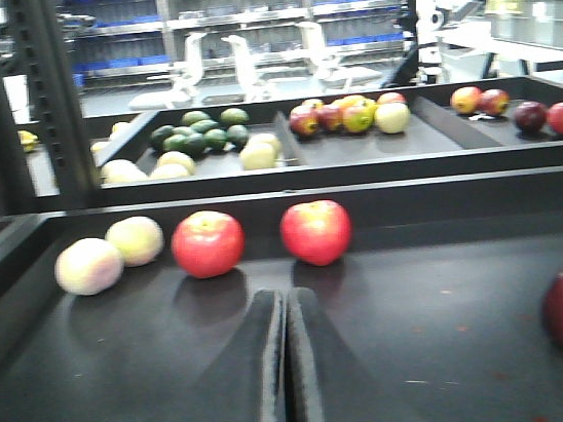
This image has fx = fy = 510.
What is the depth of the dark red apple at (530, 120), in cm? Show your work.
Physical size ≈ 7.5 cm
Endpoints: (530, 101), (530, 132)
Size in the image = 132 − 101 = 31 px
Depth = focal length × physical size / size in the image = 510 × 7.5 / 31 = 123.4 cm
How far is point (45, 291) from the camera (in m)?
0.723
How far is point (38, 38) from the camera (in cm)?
76.2
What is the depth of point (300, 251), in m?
0.713
